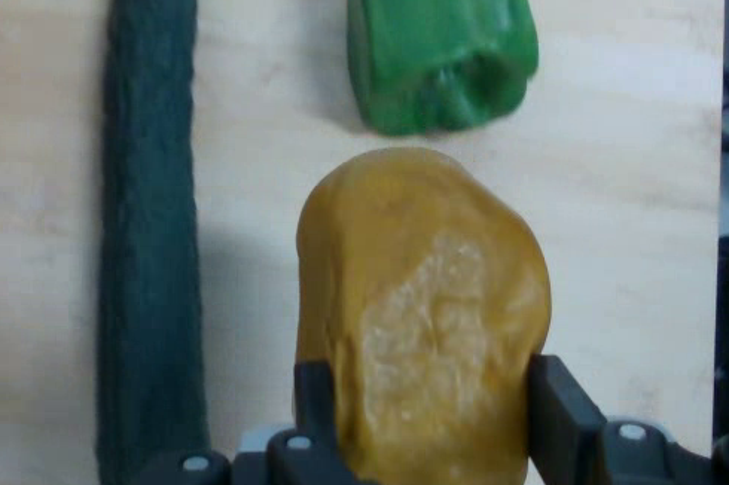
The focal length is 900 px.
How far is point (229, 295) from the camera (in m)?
0.350
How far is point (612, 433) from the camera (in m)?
0.148
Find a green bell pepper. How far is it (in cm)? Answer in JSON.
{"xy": [442, 36], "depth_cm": 32.7}
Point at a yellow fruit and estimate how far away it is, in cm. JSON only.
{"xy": [426, 286], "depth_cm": 18.5}
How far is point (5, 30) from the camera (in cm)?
37.2
